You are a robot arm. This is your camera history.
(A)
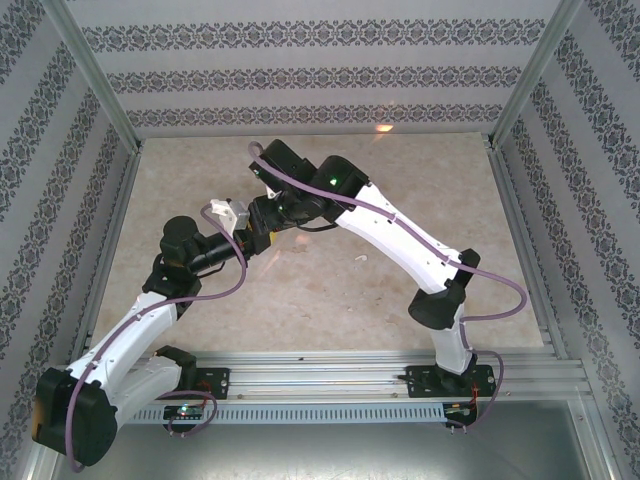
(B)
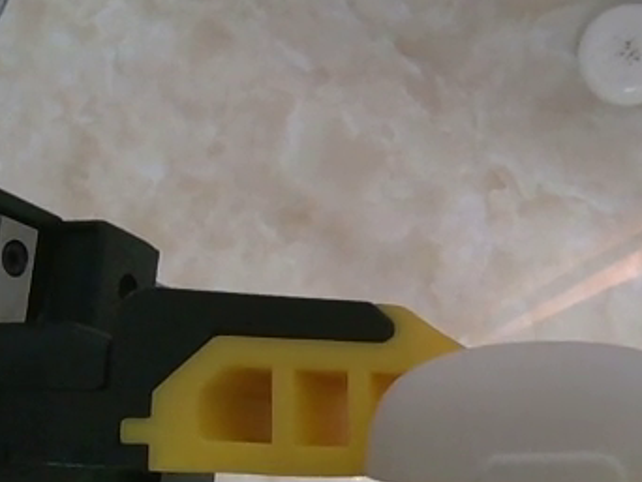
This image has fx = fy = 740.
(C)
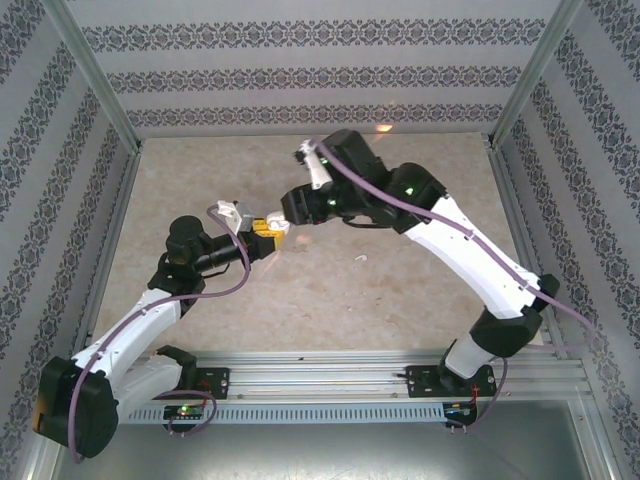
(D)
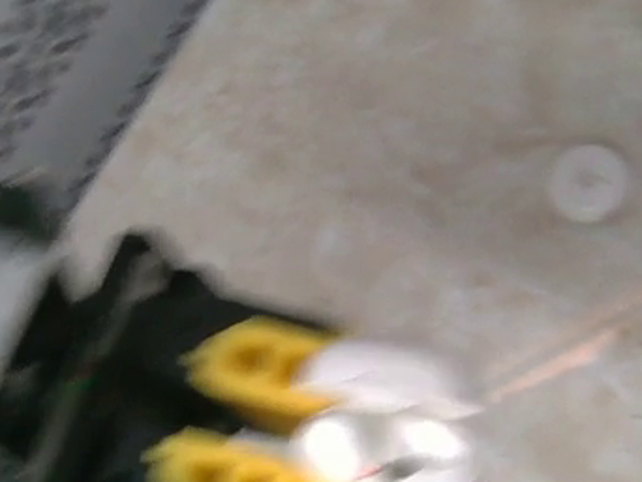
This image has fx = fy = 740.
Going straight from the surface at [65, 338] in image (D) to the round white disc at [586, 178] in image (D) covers 0.327 m.
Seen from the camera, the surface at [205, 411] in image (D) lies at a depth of 0.230 m.
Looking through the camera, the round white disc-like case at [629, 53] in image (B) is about 0.345 m away.
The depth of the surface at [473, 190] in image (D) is 0.492 m.
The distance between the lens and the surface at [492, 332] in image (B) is 0.375 m.
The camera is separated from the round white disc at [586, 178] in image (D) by 0.435 m.
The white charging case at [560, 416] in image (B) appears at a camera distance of 0.080 m.
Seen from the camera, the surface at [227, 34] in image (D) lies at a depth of 0.664 m.
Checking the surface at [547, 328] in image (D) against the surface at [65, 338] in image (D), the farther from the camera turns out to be the surface at [547, 328] in image (D).
